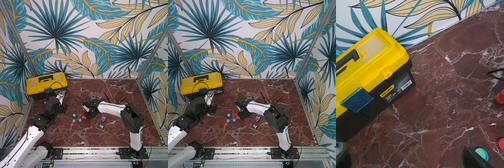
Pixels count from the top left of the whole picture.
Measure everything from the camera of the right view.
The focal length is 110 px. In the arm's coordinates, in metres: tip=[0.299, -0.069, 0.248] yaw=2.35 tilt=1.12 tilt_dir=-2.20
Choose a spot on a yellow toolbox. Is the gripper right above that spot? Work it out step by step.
Yellow toolbox: at (349, 84)
Where the gripper would land: (437, 166)
Error right in the image: about -0.172 m
Error up in the image: about 0.155 m
Image right, in the arm's axes = (cos(yaw), sin(yaw)) = (cos(2.35), sin(2.35)) = (-0.703, 0.711)
Image up, in the arm's axes = (-sin(yaw), cos(yaw)) = (-0.711, -0.703)
Move = error right * image right + error up * image up = -0.172 * (-0.703, 0.711) + 0.155 * (-0.711, -0.703) = (0.011, -0.231) m
Goal = tip + move = (0.299, -0.069) + (0.011, -0.231) = (0.310, -0.300) m
Length of the move = sqrt(0.011^2 + (-0.231)^2) = 0.231 m
Lined up (within 0.02 m)? 0.231 >= 0.02, so no
